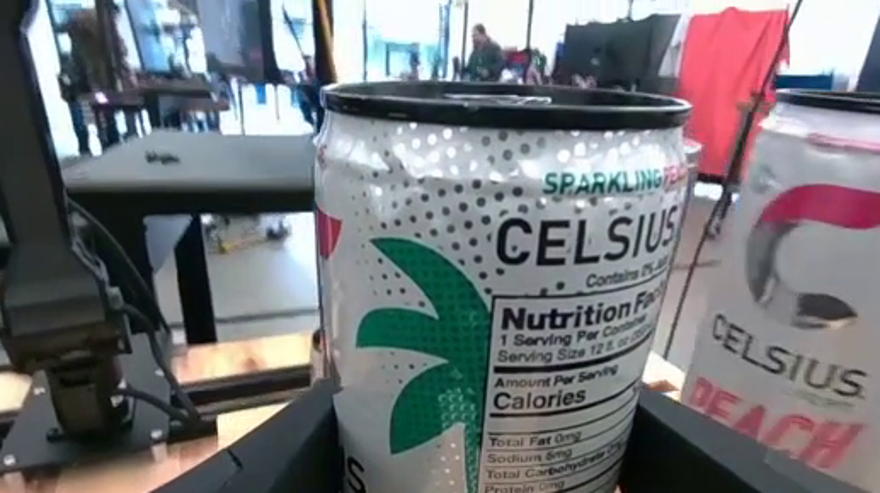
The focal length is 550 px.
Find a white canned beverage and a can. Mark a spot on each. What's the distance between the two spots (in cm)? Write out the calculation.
White canned beverage: pixel (501, 189), depth ~ 6.6 cm
Can: pixel (834, 345), depth ~ 12.4 cm
Difference in the image plane ~ 8.6 cm
Depth difference = 12.4 - 6.6 = 5.8 cm
Straight-line distance = sqrt(difference in the image plane**2 + depth difference**2) = sqrt(8.6**2 + 5.8**2) = 10.4 cm
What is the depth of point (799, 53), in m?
4.06
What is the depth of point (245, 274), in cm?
305.6
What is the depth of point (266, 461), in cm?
7.1
